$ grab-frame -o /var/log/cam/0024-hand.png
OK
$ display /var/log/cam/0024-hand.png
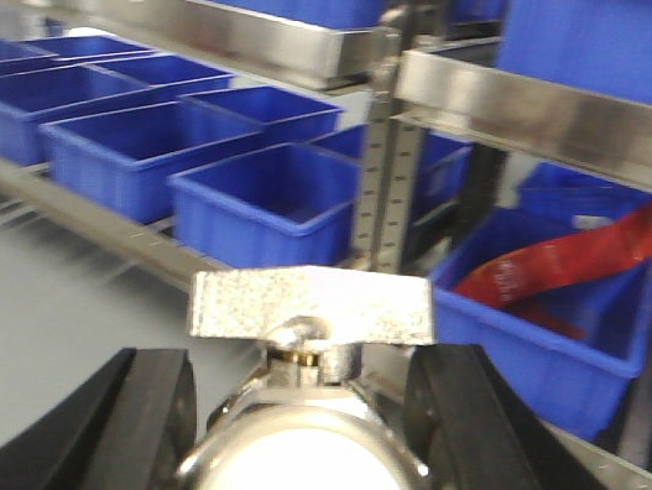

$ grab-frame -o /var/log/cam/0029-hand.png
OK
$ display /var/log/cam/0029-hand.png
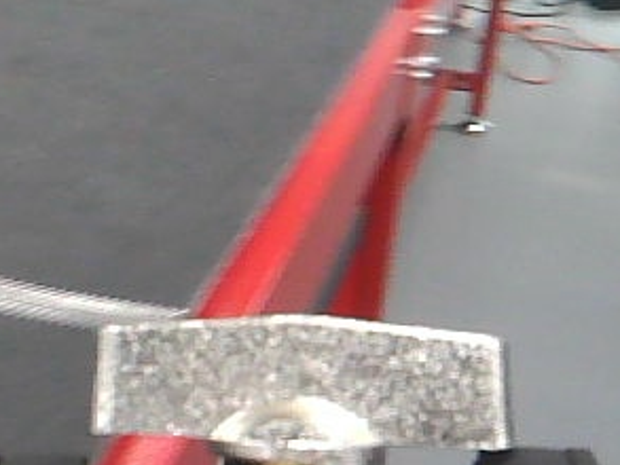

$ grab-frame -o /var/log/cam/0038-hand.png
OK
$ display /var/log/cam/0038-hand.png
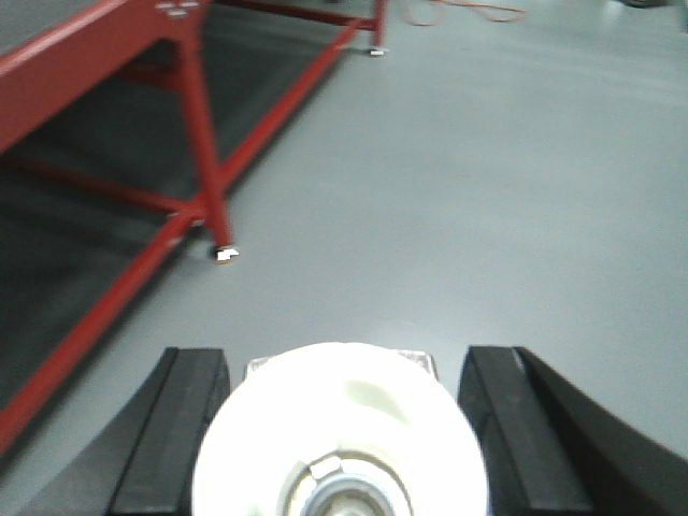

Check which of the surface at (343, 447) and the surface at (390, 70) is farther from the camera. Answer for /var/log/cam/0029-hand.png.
The more distant is the surface at (390, 70).

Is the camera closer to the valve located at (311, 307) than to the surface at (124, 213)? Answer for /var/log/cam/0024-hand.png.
Yes

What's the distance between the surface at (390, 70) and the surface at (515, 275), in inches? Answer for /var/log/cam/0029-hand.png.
The distance is about 84.1 in.

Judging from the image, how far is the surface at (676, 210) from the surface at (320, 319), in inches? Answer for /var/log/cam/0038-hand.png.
Just about 48.1 in.

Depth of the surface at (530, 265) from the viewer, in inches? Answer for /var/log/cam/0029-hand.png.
Around 123.2 in.

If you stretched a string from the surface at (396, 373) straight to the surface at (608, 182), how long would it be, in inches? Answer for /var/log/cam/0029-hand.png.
144.4 in or so.

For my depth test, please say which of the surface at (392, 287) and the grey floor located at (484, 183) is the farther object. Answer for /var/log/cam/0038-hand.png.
The farther one is the grey floor located at (484, 183).

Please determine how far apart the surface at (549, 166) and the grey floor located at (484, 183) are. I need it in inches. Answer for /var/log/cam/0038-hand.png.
Just about 10.5 in.

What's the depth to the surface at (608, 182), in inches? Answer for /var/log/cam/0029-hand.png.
That's 143.3 in.

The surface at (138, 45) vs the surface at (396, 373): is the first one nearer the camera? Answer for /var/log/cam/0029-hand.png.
No

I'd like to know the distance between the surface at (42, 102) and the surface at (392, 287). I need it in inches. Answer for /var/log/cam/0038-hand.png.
Best guess: 36.9 in.

